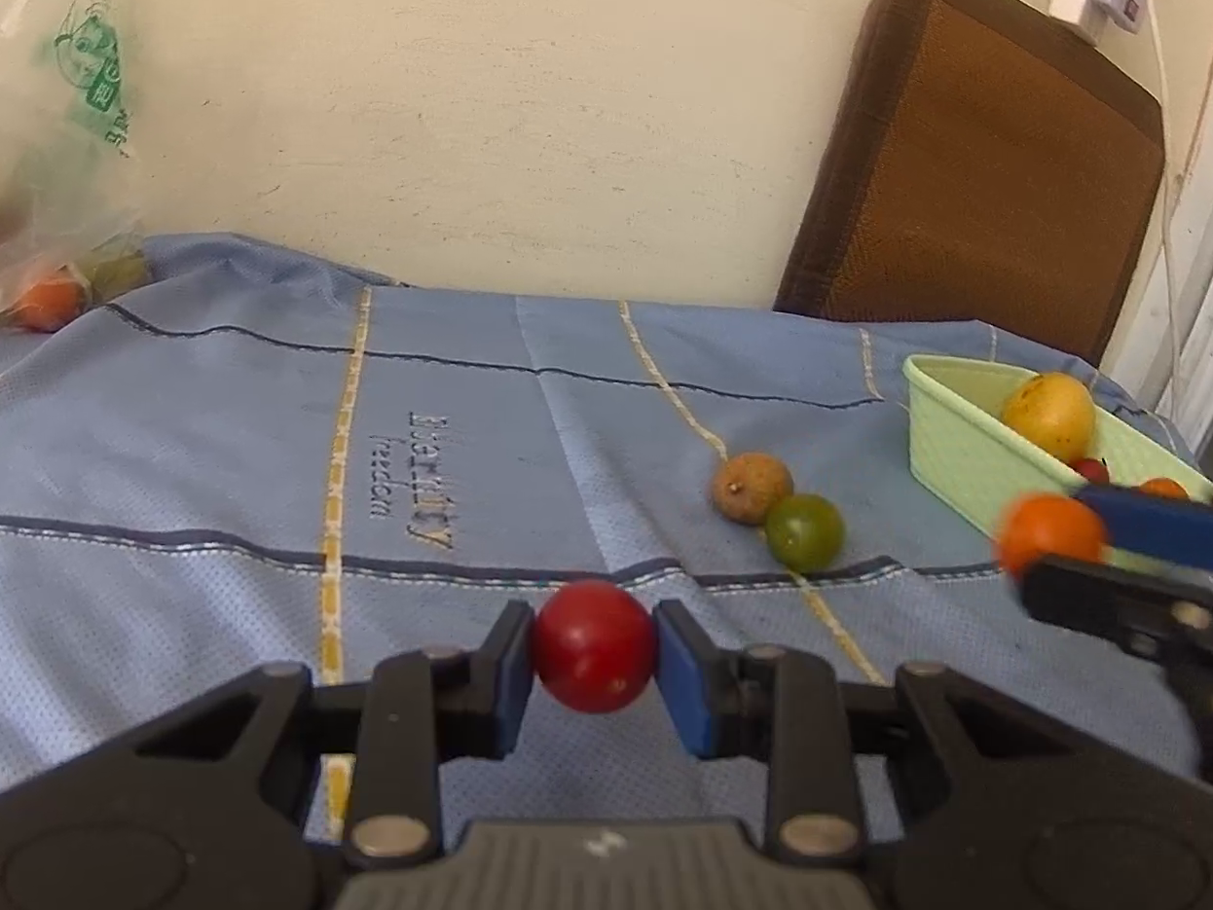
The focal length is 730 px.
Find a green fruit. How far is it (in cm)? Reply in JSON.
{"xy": [805, 529], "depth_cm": 23.5}
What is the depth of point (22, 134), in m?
0.24
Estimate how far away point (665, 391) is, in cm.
36.9
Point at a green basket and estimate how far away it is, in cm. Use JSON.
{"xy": [973, 463], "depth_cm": 30.1}
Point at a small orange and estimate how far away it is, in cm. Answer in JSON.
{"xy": [1037, 526], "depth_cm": 15.4}
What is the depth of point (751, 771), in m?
0.16
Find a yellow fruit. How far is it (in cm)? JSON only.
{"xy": [1048, 411], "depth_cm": 35.1}
